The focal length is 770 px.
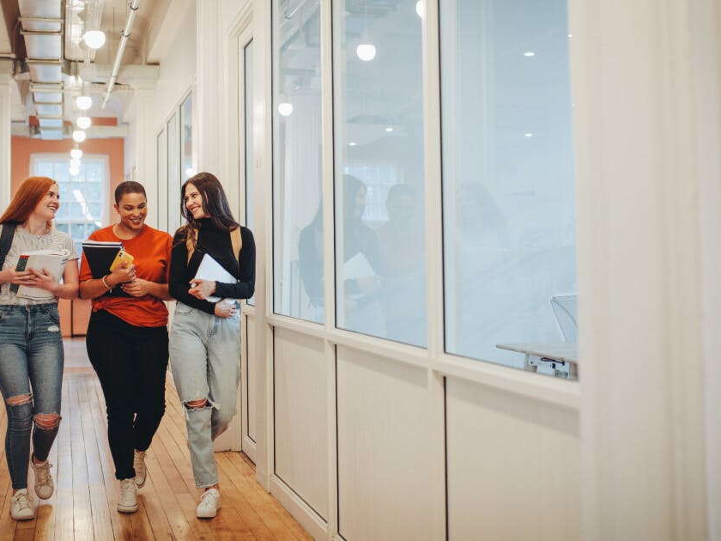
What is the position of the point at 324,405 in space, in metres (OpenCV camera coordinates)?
(-0.14, 0.53, 3.05)

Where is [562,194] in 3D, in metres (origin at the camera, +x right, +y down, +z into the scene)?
(0.51, -0.19, 1.94)

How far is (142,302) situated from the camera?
11.0 feet

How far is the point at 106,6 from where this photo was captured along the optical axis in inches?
311

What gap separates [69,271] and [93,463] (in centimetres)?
148

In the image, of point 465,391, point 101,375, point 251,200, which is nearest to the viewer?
point 465,391

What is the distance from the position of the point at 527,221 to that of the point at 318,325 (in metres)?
1.33

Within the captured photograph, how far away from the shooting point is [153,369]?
11.1 ft

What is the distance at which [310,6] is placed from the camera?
11.2 feet

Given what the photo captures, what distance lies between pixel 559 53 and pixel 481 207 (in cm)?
44

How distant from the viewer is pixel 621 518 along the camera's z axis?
1241 mm

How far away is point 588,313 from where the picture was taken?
1338mm

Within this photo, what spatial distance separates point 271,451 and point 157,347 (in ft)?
2.57

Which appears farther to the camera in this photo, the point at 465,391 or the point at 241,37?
the point at 241,37

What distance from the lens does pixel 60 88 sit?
8252 mm

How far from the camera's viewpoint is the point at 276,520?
10.8ft

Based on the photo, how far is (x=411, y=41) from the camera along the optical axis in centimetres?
238

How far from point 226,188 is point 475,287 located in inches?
111

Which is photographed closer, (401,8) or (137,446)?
(401,8)

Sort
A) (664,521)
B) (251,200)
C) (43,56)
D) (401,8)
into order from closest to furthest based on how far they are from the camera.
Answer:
(664,521) → (401,8) → (251,200) → (43,56)

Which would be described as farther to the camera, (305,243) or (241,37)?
(241,37)

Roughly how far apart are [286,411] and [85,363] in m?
6.14

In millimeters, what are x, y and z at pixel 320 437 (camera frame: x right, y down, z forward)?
(-158, 663, 3072)
